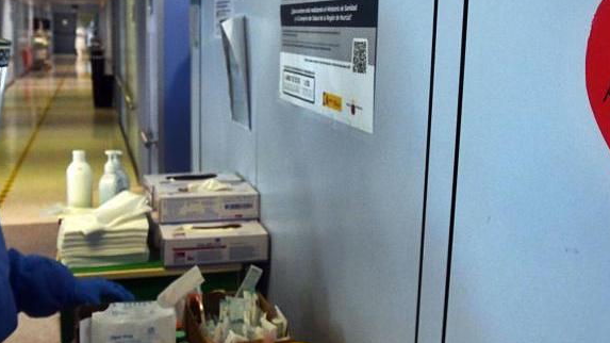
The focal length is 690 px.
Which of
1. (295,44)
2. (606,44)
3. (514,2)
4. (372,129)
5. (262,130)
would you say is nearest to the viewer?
(606,44)

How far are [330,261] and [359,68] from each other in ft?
1.59

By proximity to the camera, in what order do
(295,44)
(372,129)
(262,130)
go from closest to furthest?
1. (372,129)
2. (295,44)
3. (262,130)

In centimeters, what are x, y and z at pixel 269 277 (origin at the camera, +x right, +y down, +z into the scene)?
(-11, 32, 210)

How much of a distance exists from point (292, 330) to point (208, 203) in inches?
19.6

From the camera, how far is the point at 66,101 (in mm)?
13137

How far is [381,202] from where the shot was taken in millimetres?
1249

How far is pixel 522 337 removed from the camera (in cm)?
85

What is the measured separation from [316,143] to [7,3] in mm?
17694

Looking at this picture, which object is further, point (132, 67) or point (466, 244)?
point (132, 67)

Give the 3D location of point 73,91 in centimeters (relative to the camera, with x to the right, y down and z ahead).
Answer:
(-528, -185, 1558)

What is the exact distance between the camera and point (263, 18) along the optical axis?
193 cm

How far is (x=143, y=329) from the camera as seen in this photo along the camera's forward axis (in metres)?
1.32

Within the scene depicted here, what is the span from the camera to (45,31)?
1088 inches

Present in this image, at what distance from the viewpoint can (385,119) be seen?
3.93ft

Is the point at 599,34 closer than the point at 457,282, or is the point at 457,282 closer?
the point at 599,34

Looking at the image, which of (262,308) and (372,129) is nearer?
(372,129)

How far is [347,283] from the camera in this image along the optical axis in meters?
1.47

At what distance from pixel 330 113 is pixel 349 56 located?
17 cm

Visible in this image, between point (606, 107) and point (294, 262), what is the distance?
1233mm

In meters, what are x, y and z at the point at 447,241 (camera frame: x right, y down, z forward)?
(0.21, 0.10, 1.02)

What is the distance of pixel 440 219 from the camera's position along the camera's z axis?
40.9 inches

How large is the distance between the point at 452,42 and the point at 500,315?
0.38 m
